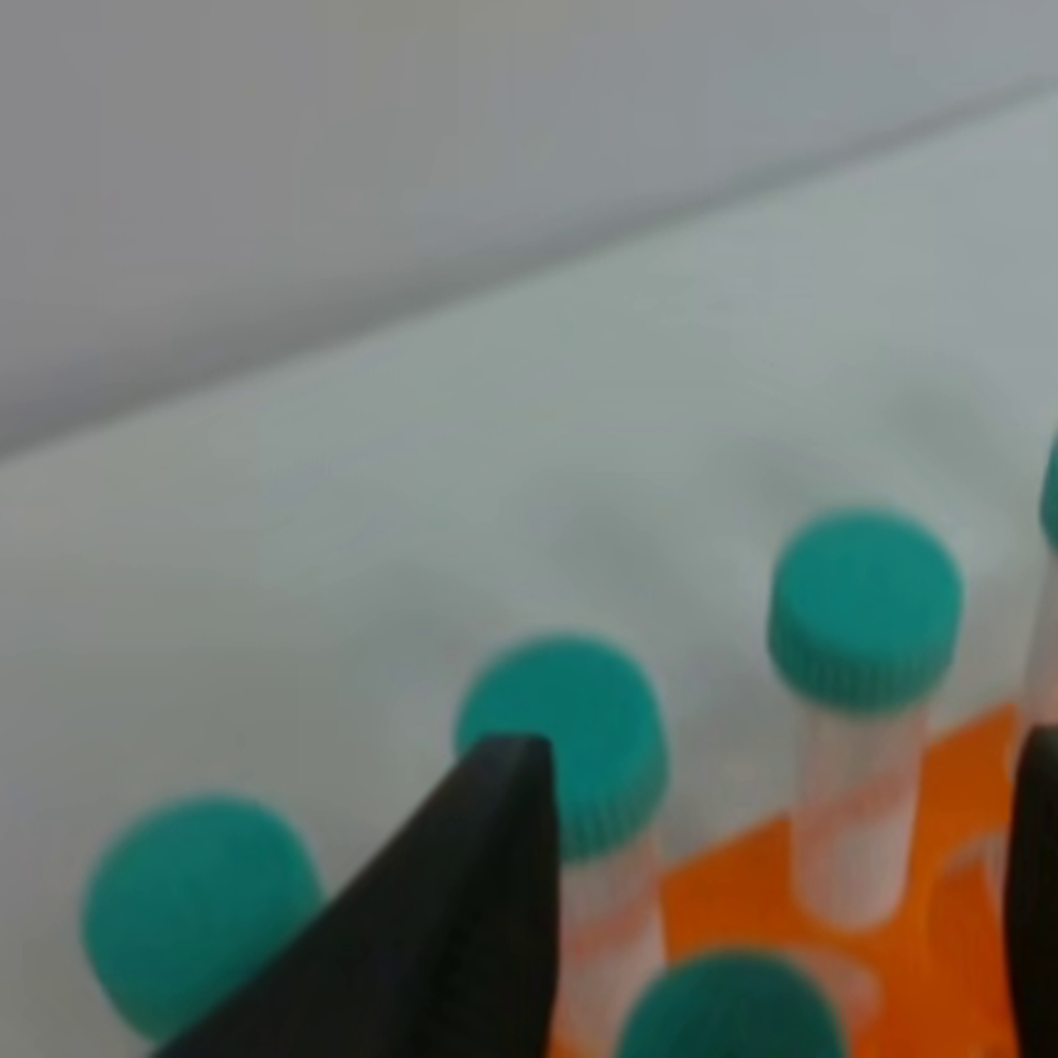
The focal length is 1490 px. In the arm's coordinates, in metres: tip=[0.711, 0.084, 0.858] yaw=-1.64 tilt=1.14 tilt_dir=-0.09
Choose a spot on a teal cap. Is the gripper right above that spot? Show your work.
Teal cap: at (203, 891)
Spot straight below the gripper: below the image
Offset right in the image ≈ -0.054 m
Offset up in the image ≈ 0.006 m
Image right, in the arm's axes = (cos(yaw), sin(yaw)) = (cos(-1.64), sin(-1.64)) = (-0.069, -0.998)
Image up, in the arm's axes = (-sin(yaw), cos(yaw)) = (0.998, -0.069)
Move = offset right × image right + offset up × image up = -0.054 × (-0.069, -0.998) + 0.006 × (0.998, -0.069) = (0.010, 0.053) m
Goal = tip + move = (0.711, 0.084) + (0.010, 0.053) = (0.721, 0.137) m
Length of the move = √(0.010² + 0.053²) = 0.054 m
Lined up (within 0.02 m)? 0.054 ≥ 0.02, so no
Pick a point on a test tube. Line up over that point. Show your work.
Test tube: at (866, 590)
Spot straight below the gripper: below the image
Offset right in the image ≈ 0.011 m
Offset up in the image ≈ 0.036 m
Image right, in the arm's axes = (cos(yaw), sin(yaw)) = (cos(-1.64), sin(-1.64)) = (-0.069, -0.998)
Image up, in the arm's axes = (-sin(yaw), cos(yaw)) = (0.998, -0.069)
Move = offset right × image right + offset up × image up = 0.011 × (-0.069, -0.998) + 0.036 × (0.998, -0.069) = (0.035, -0.013) m
Goal = tip + move = (0.711, 0.084) + (0.035, -0.013) = (0.746, 0.071) m
Length of the move = √(0.035² + (-0.013)²) = 0.037 m
Lined up to begin with (within 0.02 m)? 0.037 ≥ 0.02, so no
